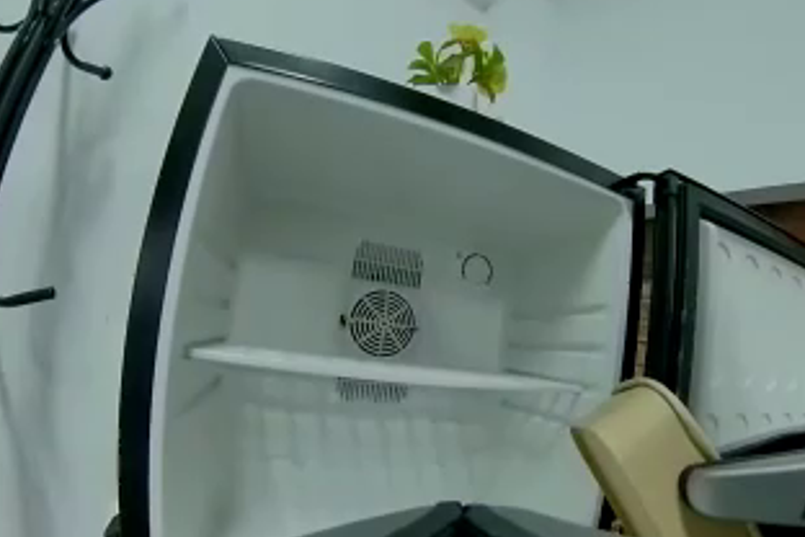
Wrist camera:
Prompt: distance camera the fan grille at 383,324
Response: That's 18.3 in.

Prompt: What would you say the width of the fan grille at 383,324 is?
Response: 3.2 in

